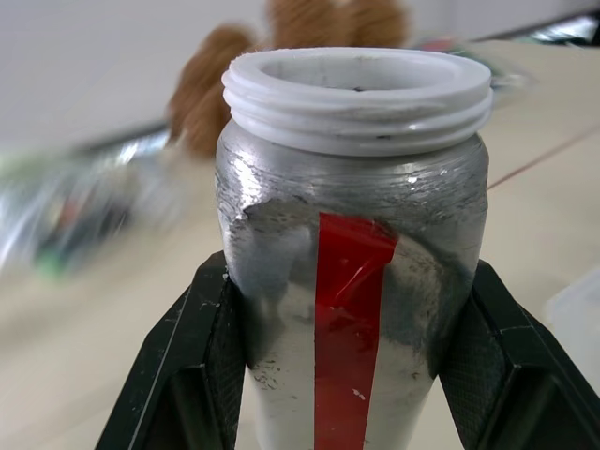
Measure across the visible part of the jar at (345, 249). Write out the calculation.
Actual size: about 4.5 cm
Edges: (224, 246), (478, 253)
Size in pixels = sqrt((478 - 224)^2 + (253 - 246)^2) = 254 px
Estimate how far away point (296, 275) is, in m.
0.06
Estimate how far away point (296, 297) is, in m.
0.06
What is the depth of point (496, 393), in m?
0.06
